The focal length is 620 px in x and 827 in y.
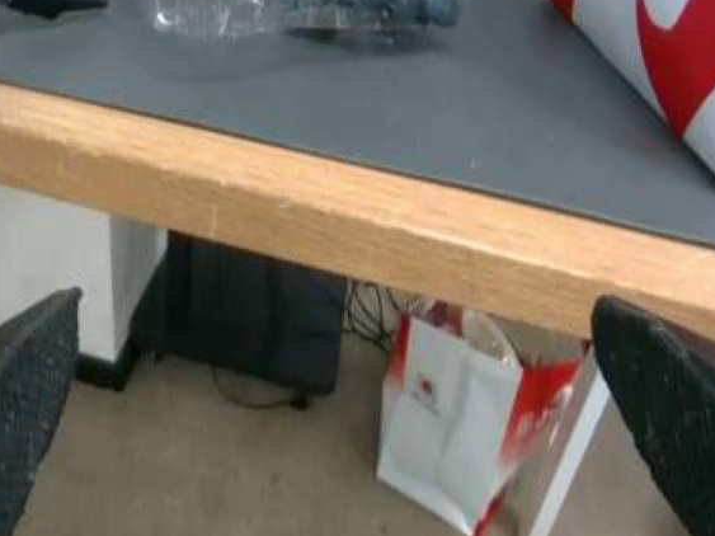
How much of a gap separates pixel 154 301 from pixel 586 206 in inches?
47.19

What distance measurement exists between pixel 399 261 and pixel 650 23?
0.750 feet

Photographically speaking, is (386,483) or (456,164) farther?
(386,483)

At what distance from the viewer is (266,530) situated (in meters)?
1.128

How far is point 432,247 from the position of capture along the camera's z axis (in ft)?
0.818

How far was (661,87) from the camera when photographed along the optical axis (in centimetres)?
38.0

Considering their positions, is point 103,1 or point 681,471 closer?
point 681,471

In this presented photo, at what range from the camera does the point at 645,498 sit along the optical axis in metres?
1.395

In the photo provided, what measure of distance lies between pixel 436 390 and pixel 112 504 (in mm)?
613

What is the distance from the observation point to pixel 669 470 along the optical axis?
4.18 inches

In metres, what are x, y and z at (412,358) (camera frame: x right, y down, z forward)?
(0.094, 0.125, 1.130)

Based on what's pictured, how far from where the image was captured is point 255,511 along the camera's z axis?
1.147 meters

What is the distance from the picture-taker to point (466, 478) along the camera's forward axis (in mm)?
1159

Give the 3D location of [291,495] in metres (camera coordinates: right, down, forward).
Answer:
(-0.132, 0.335, 1.186)

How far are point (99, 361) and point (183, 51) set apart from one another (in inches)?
40.86

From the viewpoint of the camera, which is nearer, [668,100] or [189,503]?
[668,100]

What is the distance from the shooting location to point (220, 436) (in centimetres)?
124.1
